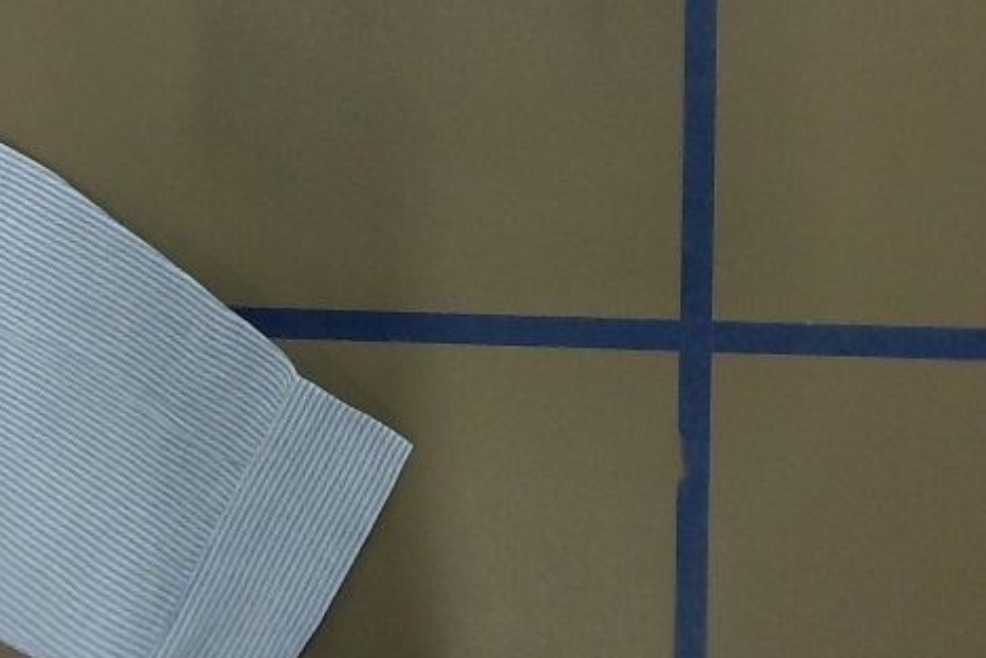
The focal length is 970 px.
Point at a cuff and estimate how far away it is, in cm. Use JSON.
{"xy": [296, 524], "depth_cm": 31.3}
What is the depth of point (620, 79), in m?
0.31
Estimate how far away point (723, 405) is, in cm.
30.6
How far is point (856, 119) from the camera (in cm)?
30.6
